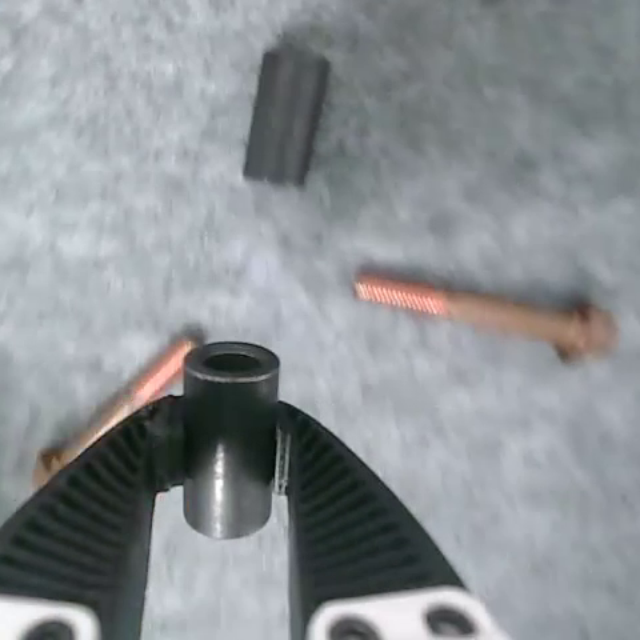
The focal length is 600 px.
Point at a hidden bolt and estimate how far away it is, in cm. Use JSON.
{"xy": [147, 384], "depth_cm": 19.4}
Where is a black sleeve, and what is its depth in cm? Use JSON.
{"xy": [227, 392], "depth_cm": 11.7}
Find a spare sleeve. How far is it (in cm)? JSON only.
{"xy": [287, 116], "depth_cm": 15.7}
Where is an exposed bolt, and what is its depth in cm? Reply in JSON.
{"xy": [478, 314], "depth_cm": 18.2}
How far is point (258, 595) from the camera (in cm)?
22.9
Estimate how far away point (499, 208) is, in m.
0.177
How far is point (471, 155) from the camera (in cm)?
17.2
